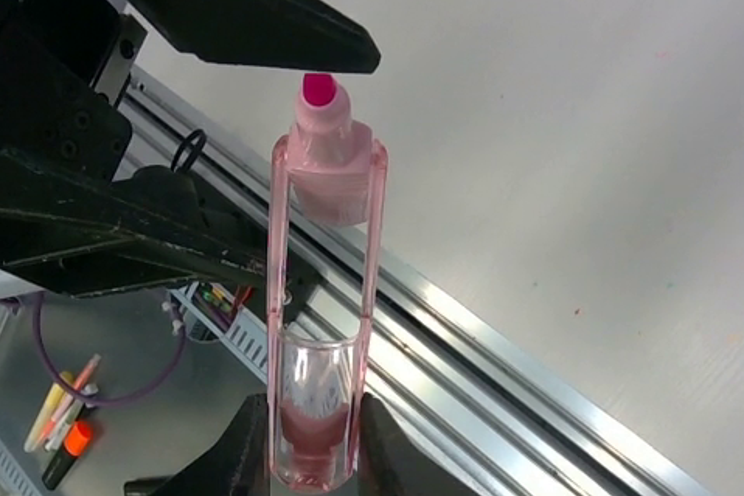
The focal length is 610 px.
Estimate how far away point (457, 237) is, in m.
0.487
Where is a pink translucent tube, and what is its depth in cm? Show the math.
Location: (333, 162)
Endpoints: (314, 492), (333, 81)
Apparent size = sqrt((333 - 314)**2 + (492 - 81)**2) = 411 px
True size ~ 9.4 cm
Depth = focal length * true size / apparent size = 610 * 9.4 / 411 = 14.0 cm
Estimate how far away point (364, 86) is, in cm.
52.2
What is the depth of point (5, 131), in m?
0.166
